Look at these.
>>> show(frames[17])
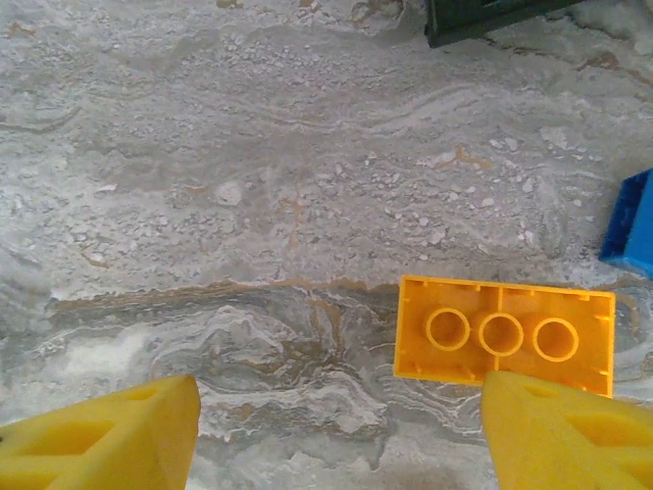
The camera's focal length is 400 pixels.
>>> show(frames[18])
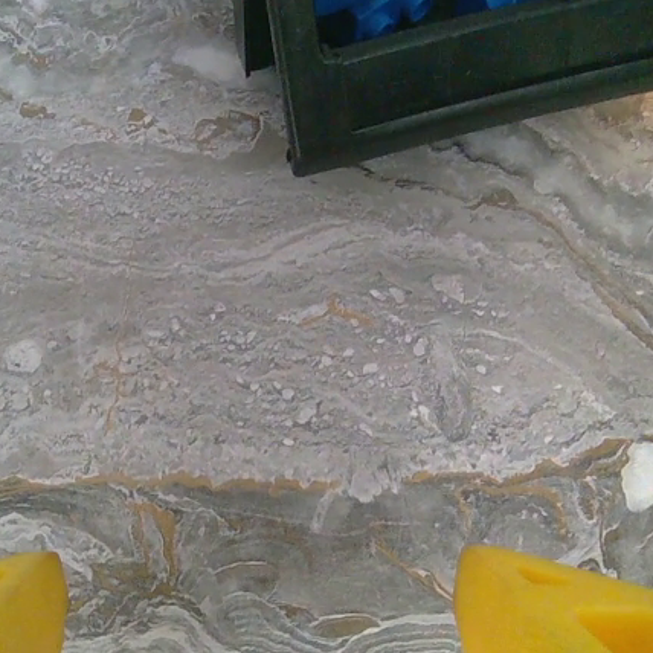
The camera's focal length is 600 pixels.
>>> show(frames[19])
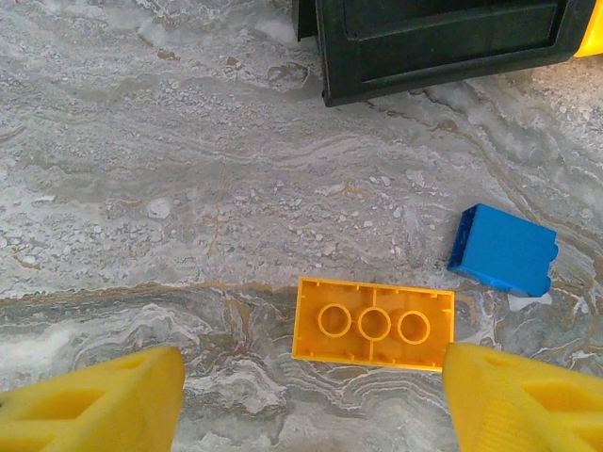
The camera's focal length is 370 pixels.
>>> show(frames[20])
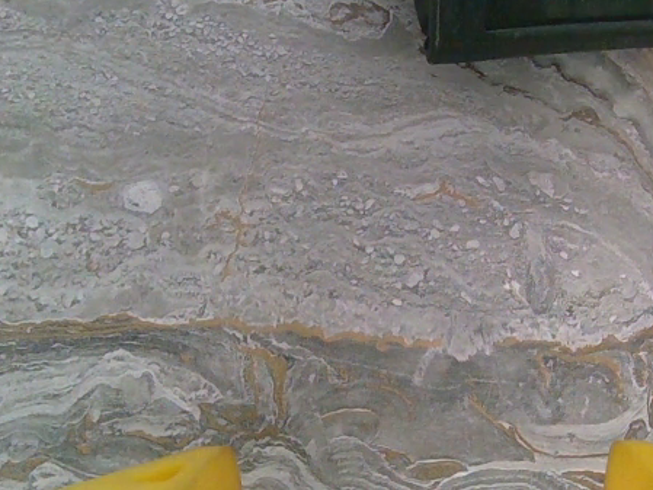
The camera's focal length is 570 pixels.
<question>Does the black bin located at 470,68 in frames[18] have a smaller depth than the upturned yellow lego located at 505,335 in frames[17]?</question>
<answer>nope</answer>
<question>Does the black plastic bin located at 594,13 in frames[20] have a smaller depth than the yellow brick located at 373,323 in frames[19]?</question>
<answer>nope</answer>
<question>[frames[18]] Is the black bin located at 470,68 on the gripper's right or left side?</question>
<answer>right</answer>
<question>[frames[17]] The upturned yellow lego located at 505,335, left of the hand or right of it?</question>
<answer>right</answer>
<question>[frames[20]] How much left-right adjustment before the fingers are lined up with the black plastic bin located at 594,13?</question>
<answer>right 5.4cm</answer>
